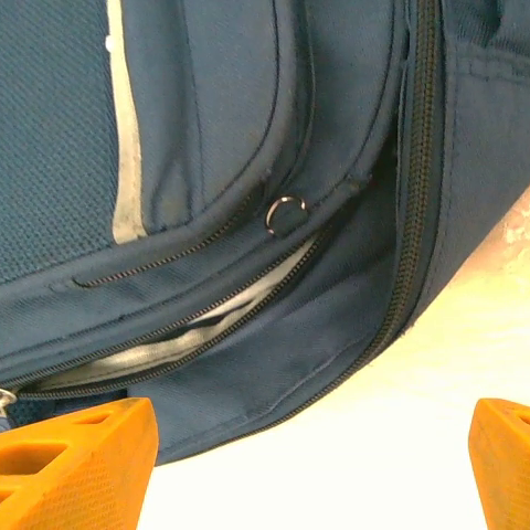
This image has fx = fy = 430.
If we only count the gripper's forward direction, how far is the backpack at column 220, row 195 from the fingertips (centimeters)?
The backpack at column 220, row 195 is 3.4 cm ahead.

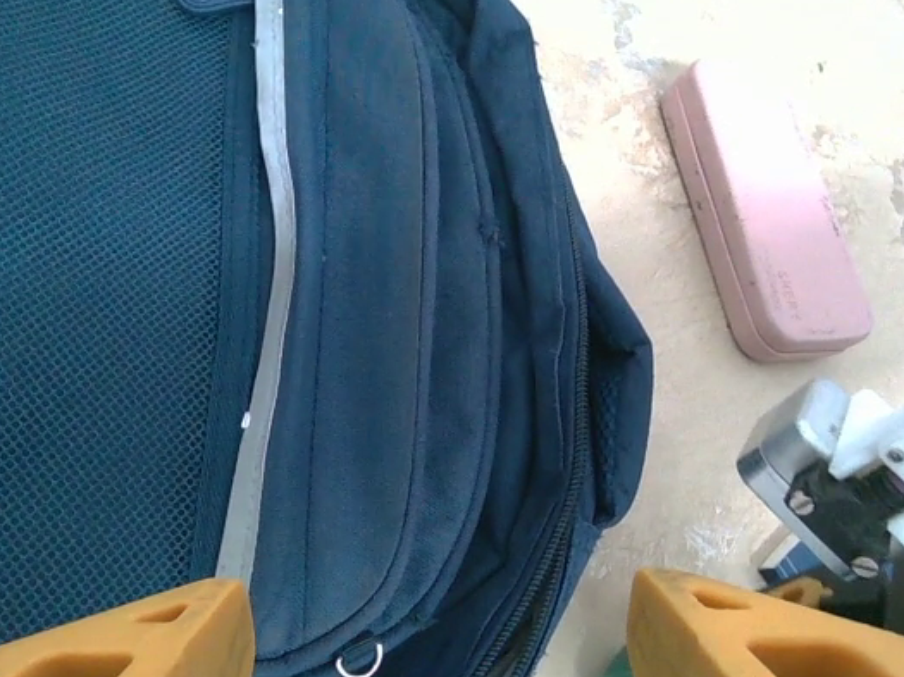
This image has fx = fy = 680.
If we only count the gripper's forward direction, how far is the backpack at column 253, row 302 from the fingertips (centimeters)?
The backpack at column 253, row 302 is 10.4 cm ahead.

